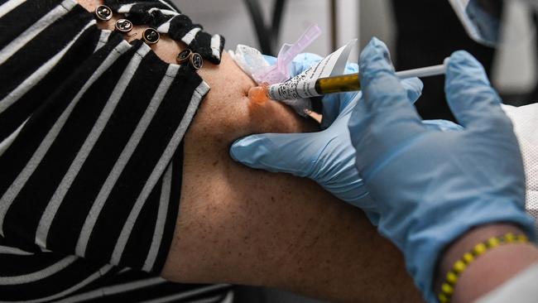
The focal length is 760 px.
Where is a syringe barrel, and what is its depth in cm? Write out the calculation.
Pixel: (338, 84)
Edges: (315, 87), (360, 81)
Size in the image = √((360 - 315)² + (87 - 81)²) = 45 px
Actual size ≈ 2.7 cm
Depth = focal length × actual size / size in the image = 760 × 2.7 / 45 = 45.6 cm
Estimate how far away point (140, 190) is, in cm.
49.0
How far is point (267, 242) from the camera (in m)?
0.51
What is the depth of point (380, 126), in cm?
42.3
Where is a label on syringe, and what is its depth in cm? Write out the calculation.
Pixel: (312, 76)
Edges: (273, 99), (356, 43)
Size in the image = √((356 - 273)² + (99 - 43)²) = 100 px
Actual size ≈ 6.3 cm
Depth = focal length × actual size / size in the image = 760 × 6.3 / 100 = 47.9 cm
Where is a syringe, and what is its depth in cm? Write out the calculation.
Pixel: (338, 84)
Edges: (248, 96), (445, 68)
Size in the image = √((445 - 248)² + (96 - 68)²) = 199 px
Actual size ≈ 11.9 cm
Depth = focal length × actual size / size in the image = 760 × 11.9 / 199 = 45.4 cm
